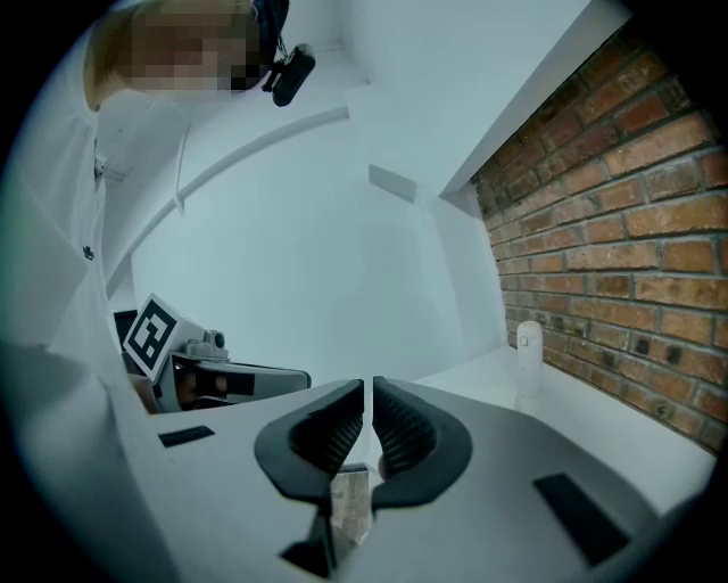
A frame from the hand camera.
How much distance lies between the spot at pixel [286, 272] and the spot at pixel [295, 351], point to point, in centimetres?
40.0 cm
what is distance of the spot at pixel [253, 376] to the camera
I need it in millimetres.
124 mm
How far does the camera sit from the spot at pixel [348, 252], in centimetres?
77.9 cm
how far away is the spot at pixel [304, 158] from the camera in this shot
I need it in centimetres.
79.0 cm
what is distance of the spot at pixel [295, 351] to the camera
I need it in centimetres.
81.3 cm
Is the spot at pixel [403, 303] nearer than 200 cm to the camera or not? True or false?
true
